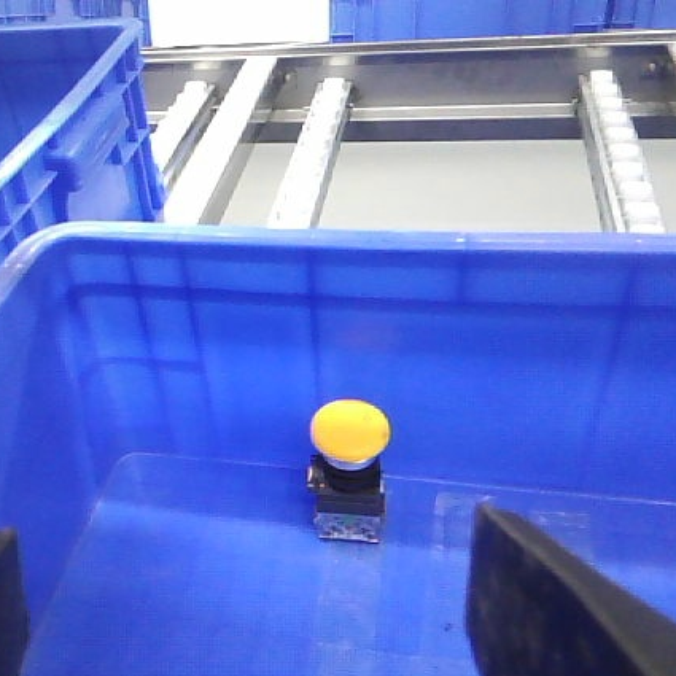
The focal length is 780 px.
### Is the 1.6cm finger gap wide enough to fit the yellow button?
No.

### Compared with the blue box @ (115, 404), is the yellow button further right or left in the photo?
Right.

